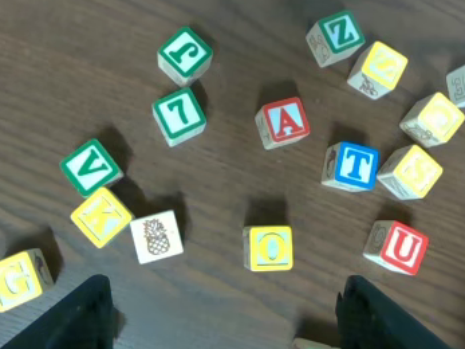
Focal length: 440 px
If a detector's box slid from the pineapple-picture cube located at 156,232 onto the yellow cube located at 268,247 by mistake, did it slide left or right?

right

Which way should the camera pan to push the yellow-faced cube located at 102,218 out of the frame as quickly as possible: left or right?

right

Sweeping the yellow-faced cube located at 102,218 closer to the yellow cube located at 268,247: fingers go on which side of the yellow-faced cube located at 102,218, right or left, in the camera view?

left

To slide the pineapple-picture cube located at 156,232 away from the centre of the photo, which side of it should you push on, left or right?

right

